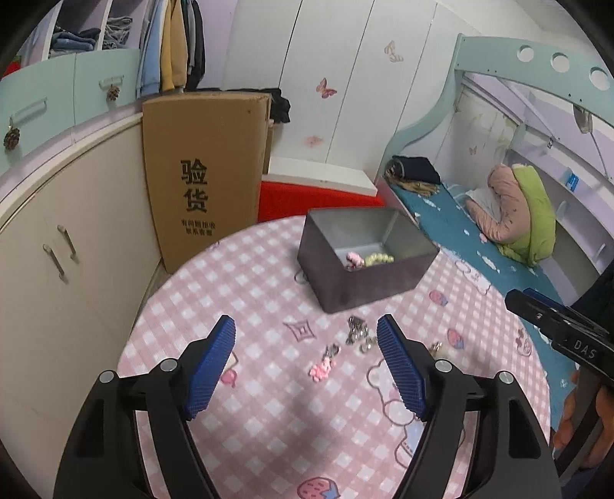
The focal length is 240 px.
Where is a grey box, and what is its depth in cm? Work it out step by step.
Pixel: (333, 233)
Opposite edges: (353, 208), (381, 298)
Size in the image = √((381 - 353)² + (298 - 208)²) = 94 px
True size ≈ 11.3 cm
Distance from the camera = focal length · true size / size in the image = 240 · 11.3 / 94 = 28.9 cm
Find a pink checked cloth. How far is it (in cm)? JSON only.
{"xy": [273, 433], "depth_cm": 14.5}
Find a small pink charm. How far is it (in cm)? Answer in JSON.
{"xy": [318, 371], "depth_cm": 19.4}
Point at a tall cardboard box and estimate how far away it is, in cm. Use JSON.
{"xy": [203, 142], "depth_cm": 67.0}
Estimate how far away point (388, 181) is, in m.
1.42
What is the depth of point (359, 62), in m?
1.03
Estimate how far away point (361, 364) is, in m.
0.21
